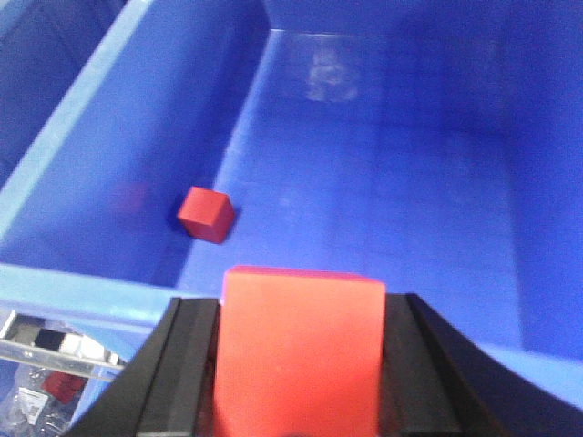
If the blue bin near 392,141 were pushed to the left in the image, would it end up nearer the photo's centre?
yes

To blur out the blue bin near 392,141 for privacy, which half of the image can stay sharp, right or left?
left

